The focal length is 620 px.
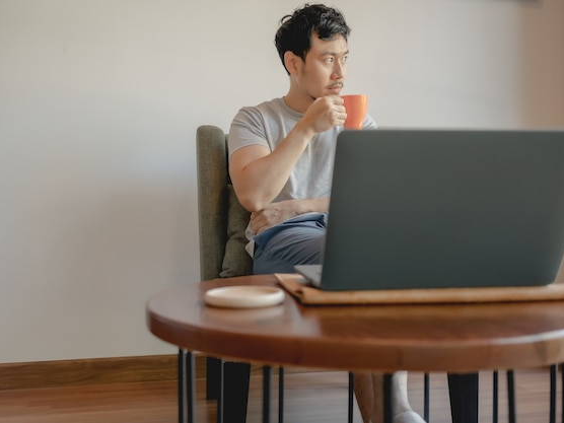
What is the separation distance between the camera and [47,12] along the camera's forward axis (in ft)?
6.65

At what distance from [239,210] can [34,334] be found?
844mm

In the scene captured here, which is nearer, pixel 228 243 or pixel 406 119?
pixel 228 243

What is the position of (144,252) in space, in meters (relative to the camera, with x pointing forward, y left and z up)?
(2.13, 0.47, -0.14)

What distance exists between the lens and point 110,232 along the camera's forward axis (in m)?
2.10

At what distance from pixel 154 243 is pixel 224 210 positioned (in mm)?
433

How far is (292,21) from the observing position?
1.72 metres

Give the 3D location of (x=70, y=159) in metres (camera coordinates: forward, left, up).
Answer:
(2.06, 0.70, 0.17)

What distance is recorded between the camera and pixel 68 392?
2005 millimetres

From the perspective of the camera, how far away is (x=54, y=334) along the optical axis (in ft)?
6.78

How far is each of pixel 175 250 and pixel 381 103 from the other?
3.01 feet

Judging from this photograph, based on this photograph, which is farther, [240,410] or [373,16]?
[373,16]

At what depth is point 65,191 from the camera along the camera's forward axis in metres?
2.06

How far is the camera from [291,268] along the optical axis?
1358 mm

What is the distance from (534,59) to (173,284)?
5.34ft

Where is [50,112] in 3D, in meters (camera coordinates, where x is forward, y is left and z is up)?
(2.04, 0.76, 0.33)

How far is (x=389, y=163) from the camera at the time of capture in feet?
2.19

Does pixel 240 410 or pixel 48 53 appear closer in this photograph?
pixel 240 410

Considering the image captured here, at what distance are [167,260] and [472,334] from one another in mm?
1649

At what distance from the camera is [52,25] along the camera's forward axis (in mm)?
2031

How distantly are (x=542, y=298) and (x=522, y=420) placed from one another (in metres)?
1.13
